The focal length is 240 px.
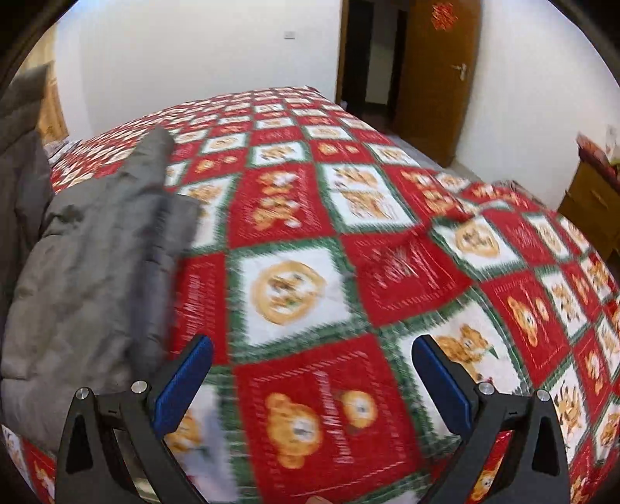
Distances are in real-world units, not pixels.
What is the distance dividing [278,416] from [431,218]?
0.709 feet

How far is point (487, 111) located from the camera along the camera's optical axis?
46.22 inches

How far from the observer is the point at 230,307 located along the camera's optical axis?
161 mm

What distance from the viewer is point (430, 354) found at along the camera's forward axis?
90 millimetres

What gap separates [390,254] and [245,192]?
17.3 cm

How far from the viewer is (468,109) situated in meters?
1.349

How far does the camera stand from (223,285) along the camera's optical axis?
0.568ft

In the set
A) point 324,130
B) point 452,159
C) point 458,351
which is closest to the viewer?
point 458,351

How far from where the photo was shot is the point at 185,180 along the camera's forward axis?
0.954 feet

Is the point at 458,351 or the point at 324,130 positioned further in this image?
the point at 324,130

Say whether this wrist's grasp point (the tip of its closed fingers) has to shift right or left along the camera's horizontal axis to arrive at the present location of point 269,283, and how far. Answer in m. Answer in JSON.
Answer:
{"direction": "left", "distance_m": 0.033}

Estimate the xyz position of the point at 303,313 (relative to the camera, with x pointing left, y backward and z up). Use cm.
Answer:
(0.6, -15.8, -3.1)

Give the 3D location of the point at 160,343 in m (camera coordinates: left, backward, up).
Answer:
(0.101, -0.130, -0.051)

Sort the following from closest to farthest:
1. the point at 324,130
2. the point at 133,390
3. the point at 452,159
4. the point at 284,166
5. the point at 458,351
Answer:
the point at 133,390, the point at 458,351, the point at 284,166, the point at 324,130, the point at 452,159

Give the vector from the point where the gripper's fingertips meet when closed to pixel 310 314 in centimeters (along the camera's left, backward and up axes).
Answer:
(0.2, -2.8, 0.5)

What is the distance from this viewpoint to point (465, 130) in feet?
4.865

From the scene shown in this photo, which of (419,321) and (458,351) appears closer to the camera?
(458,351)

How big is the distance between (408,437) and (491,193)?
0.421 metres

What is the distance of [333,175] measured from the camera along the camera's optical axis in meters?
0.286

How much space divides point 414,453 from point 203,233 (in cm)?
24.4

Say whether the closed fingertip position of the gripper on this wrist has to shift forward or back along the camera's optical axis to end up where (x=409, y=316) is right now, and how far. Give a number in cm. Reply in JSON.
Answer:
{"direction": "forward", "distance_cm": 2.8}

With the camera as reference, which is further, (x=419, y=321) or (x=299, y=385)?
(x=419, y=321)

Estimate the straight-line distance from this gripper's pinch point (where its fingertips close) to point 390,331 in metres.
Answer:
0.056

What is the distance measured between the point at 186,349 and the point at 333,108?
28.38 inches

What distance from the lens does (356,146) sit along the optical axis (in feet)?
1.197

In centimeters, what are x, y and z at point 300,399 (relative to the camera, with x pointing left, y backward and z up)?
(0.7, -12.1, -7.5)

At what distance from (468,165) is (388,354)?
7.036ft
